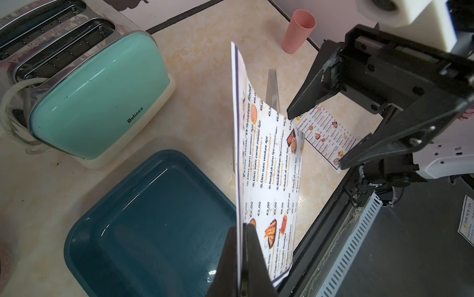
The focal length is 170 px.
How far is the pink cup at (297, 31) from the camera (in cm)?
53.2
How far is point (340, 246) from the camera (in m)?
0.439
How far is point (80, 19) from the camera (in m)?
0.268
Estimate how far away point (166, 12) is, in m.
0.549
